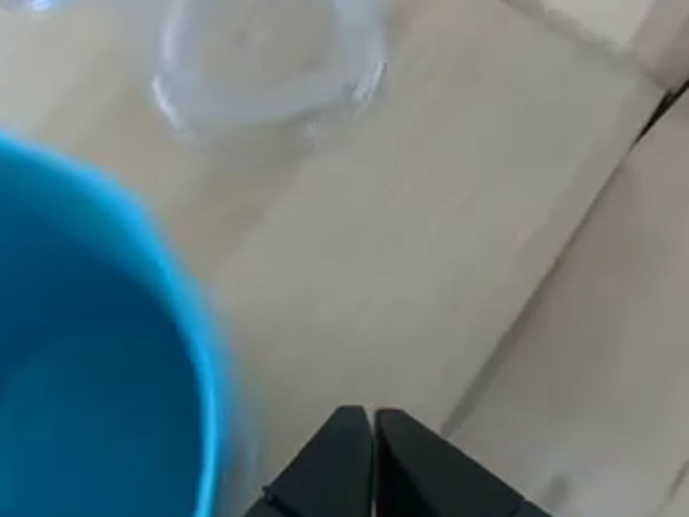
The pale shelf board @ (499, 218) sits 18.9 centimeters from the camera.
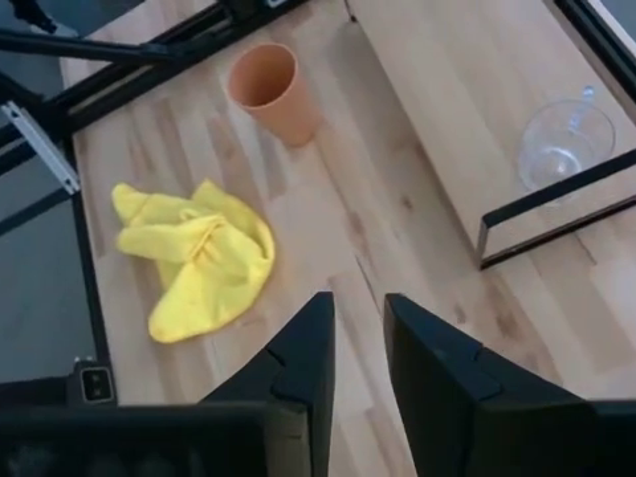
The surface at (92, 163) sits 69.5 centimeters from the camera.
